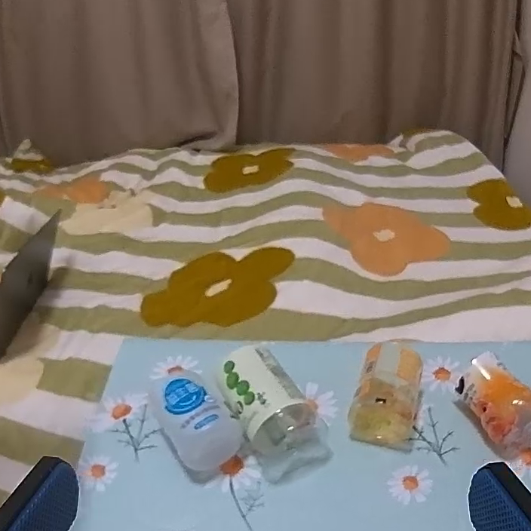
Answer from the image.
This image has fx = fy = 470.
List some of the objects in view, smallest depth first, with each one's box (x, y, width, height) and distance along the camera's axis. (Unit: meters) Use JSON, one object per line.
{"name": "clear plastic bottle", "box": [151, 370, 92, 107], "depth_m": 0.364}
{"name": "clear plastic bottle", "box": [216, 345, 114, 138], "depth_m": 0.376}
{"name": "yellow plastic bottle", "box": [348, 342, 74, 107], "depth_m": 0.381}

